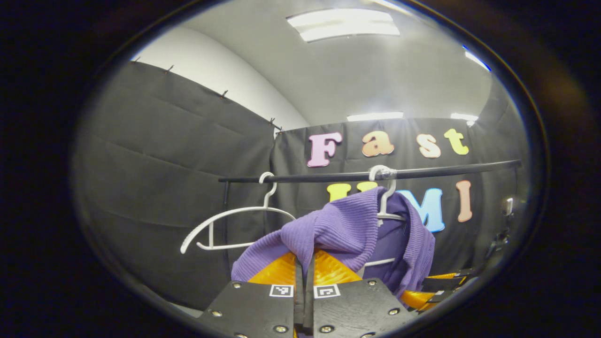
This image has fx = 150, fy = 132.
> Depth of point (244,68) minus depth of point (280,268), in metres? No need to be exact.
Around 1.3 metres deeper.
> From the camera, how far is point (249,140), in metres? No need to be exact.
Depth: 1.2 metres.
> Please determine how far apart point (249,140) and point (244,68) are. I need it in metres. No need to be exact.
About 1.2 metres apart.
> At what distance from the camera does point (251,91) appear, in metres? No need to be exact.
1.5 metres.
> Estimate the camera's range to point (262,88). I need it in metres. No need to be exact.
Its depth is about 1.7 metres.
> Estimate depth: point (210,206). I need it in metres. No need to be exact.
Its depth is about 0.8 metres.
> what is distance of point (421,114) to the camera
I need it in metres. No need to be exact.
That's 2.1 metres.
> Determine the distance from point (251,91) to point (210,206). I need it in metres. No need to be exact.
Straight line: 1.5 metres.
